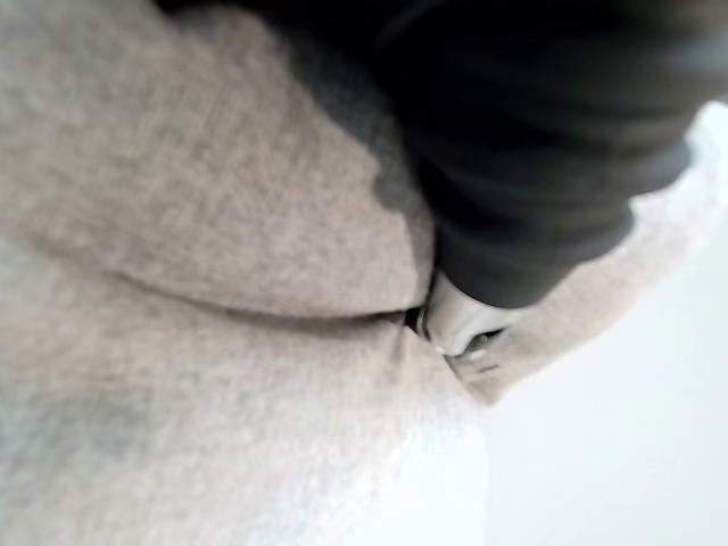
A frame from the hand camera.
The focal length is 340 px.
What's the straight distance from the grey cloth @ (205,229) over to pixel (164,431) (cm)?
4.7 cm
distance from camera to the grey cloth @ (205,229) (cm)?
7.6 cm
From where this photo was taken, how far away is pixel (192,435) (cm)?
7.4 cm
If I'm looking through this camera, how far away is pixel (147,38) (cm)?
6.0 cm
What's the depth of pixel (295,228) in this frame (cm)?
7.8 cm
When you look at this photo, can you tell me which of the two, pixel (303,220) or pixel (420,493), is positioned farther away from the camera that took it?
pixel (420,493)
